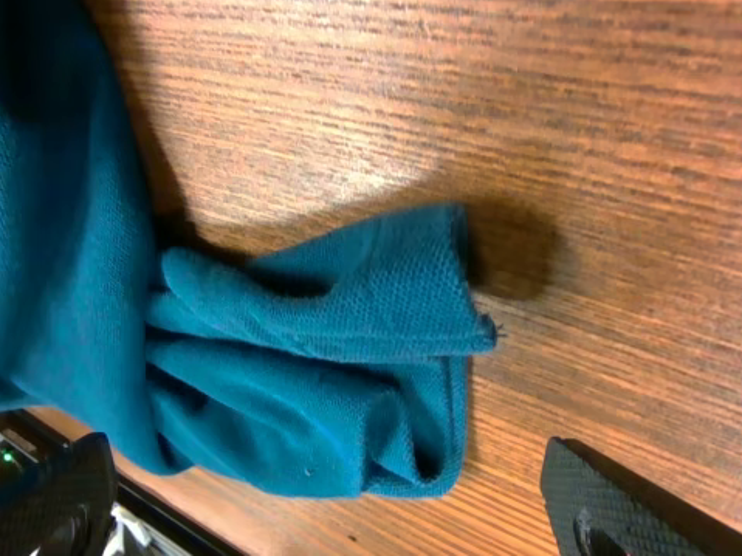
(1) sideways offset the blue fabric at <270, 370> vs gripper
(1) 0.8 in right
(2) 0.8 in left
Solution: 2
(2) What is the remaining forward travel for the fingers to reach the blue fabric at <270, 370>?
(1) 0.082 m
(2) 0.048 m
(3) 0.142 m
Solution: 2
